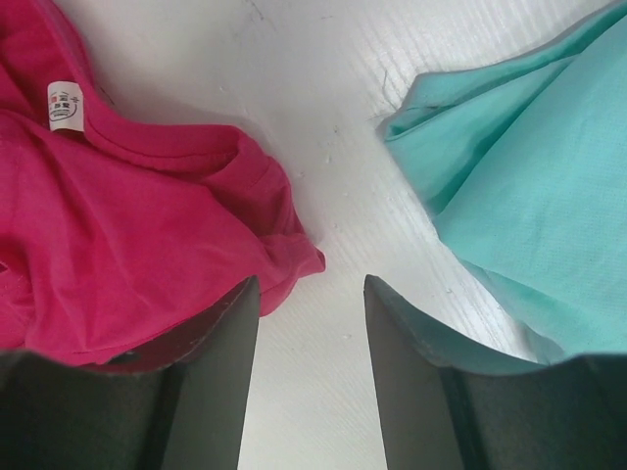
Q1. In which lateral direction, left or right, does the cloth at [510, 149] sit relative to the gripper?
A: left B: right
A1. B: right

Q2. What is the remaining forward travel for the fingers to reach the cloth at [510, 149]?
A: 0.021 metres B: 0.056 metres C: 0.013 metres D: 0.035 metres
A2. B: 0.056 metres

